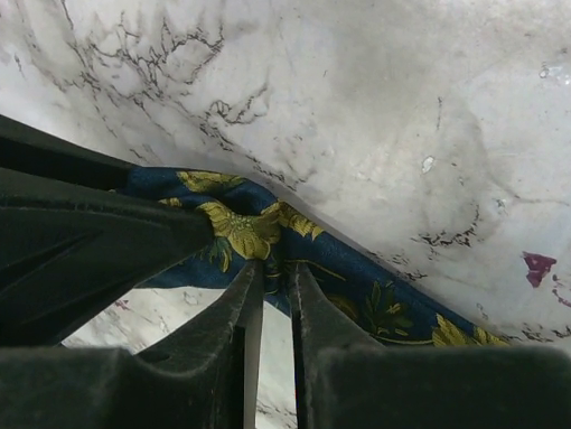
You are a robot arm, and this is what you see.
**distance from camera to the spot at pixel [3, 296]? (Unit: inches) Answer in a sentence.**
It's about 4.7 inches away.

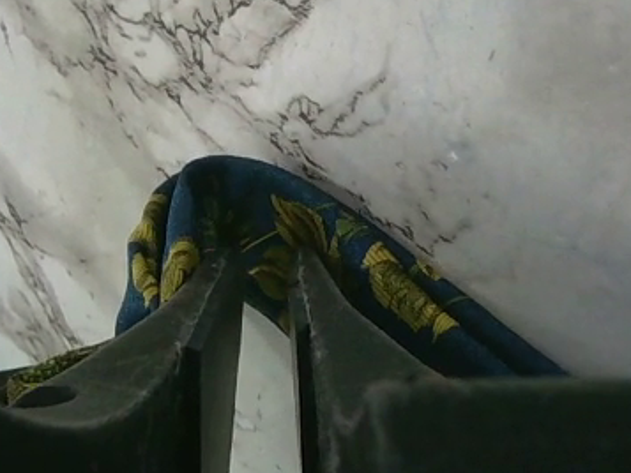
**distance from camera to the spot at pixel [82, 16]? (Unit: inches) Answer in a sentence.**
It's about 7.7 inches away.

